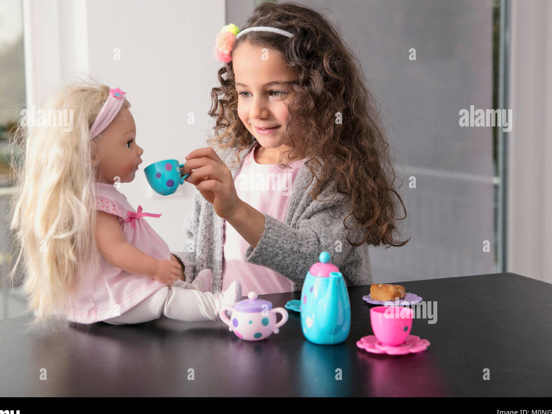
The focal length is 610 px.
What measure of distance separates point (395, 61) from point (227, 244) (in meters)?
1.50

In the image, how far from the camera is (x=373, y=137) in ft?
4.96

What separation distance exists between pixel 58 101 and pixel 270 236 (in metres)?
0.47

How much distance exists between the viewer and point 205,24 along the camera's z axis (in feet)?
7.27

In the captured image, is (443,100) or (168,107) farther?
(443,100)

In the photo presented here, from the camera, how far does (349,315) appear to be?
99 centimetres

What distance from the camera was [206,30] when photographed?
222 centimetres

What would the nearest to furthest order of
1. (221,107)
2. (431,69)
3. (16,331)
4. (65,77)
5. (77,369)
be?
(77,369), (16,331), (221,107), (65,77), (431,69)

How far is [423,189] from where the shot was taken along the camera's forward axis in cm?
289

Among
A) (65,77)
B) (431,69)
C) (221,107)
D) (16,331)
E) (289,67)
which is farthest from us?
(431,69)

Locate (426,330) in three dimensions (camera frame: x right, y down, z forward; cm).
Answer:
(26, 21, 105)

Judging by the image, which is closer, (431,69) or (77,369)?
(77,369)

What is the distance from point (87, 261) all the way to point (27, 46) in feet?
4.36

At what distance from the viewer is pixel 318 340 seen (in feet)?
3.18

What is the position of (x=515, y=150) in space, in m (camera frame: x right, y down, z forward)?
(1.16, -0.27, 2.96)

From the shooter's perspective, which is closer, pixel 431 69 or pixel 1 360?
pixel 1 360

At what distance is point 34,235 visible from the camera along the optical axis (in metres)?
1.05

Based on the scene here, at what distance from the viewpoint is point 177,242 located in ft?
7.38

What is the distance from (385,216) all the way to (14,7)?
149 cm

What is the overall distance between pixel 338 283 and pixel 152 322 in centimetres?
35

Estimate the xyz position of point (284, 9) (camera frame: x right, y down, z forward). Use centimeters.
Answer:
(2, -48, 148)

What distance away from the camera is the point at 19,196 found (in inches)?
43.0

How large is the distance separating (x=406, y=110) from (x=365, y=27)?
0.43 m
